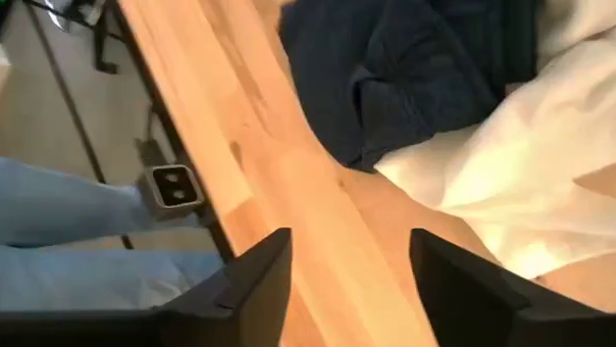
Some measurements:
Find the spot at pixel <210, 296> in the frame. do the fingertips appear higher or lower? higher
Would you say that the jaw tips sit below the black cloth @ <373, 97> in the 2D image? yes
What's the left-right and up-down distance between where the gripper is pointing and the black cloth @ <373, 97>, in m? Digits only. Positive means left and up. [-0.025, 0.034]
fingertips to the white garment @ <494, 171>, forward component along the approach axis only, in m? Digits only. 0.093
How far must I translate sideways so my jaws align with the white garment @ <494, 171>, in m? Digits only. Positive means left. -0.095
